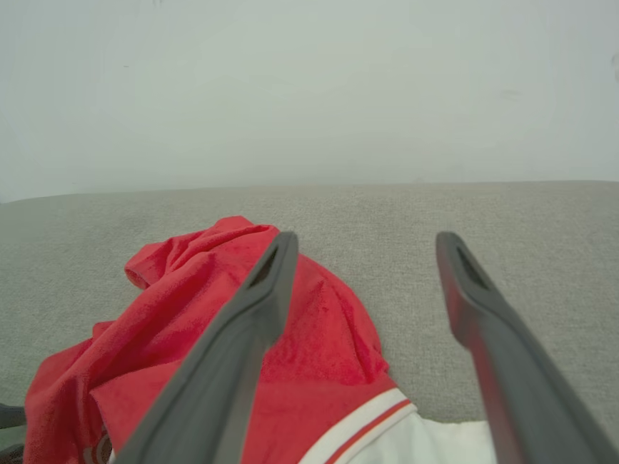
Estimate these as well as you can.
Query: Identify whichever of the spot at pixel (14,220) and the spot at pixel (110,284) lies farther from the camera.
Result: the spot at pixel (14,220)
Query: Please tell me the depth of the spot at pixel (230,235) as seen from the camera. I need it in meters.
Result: roughly 0.325m
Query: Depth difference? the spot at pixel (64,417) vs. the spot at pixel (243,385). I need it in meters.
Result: roughly 0.137m
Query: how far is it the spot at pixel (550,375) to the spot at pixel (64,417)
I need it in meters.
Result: roughly 0.244m
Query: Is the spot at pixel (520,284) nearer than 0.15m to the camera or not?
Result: no
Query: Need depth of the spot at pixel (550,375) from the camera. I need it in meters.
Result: roughly 0.060m
